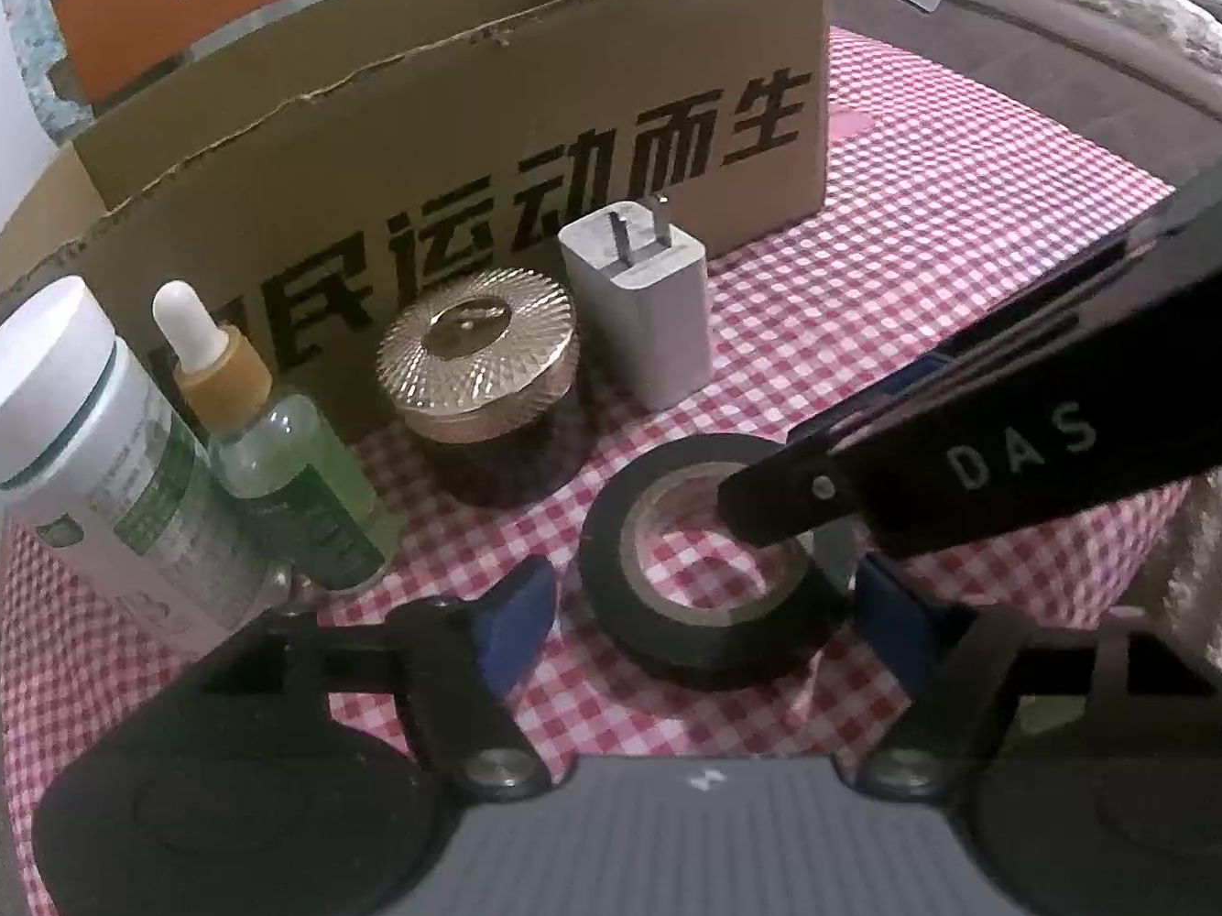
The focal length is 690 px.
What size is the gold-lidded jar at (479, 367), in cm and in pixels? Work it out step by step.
Actual size ≈ 6.6 cm
Endpoints: (465, 276), (501, 506)
Apparent size = √((501 − 465)² + (506 − 276)²) = 233 px
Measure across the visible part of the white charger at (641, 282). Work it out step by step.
Actual size ≈ 6.3 cm
Endpoints: (620, 202), (674, 404)
Apparent size = √((674 − 620)² + (404 − 202)²) = 209 px
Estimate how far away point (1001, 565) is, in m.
0.159
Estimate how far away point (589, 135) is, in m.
0.189
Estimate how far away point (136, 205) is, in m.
0.117
